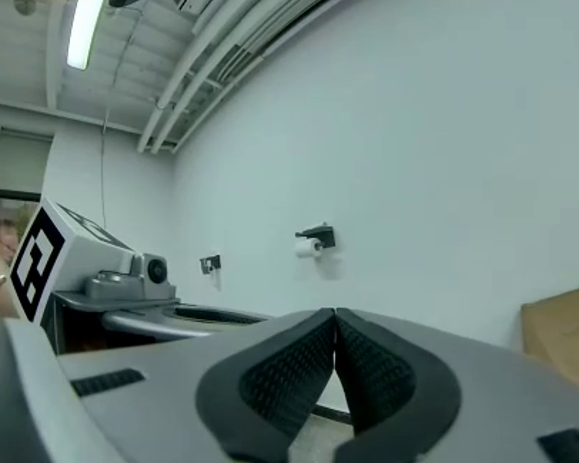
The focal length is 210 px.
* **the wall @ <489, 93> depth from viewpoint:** 489 millimeters
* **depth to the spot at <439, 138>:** 654 millimeters
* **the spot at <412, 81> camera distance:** 702 millimeters
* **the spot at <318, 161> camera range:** 1074 millimeters
